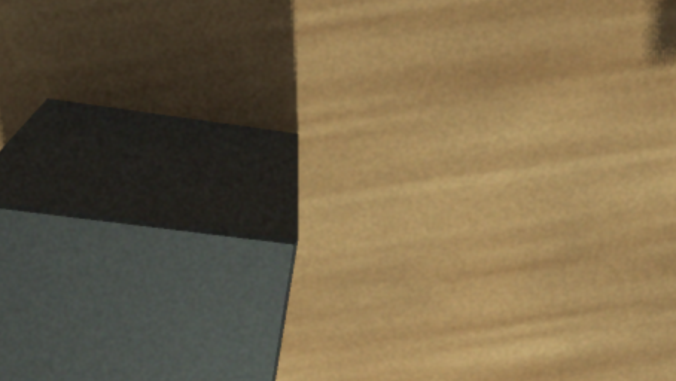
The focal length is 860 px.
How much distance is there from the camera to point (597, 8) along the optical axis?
11.2cm

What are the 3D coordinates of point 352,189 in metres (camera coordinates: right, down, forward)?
(0.002, 0.000, 0.121)

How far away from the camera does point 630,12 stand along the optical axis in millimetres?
112

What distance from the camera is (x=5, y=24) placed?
0.110 metres

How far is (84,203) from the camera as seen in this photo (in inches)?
3.44

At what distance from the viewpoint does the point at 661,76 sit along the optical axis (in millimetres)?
116

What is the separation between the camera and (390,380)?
0.440ft

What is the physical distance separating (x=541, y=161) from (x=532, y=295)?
2.2cm

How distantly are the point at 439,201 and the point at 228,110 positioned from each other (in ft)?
0.106

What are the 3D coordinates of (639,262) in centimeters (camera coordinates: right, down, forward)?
(4.5, 1.1, 12.8)

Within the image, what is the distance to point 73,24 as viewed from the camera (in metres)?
0.110

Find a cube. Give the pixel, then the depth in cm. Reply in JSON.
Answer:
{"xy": [125, 283], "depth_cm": 8.8}

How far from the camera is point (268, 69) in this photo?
0.114 m

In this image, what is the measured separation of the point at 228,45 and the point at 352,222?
0.100 ft
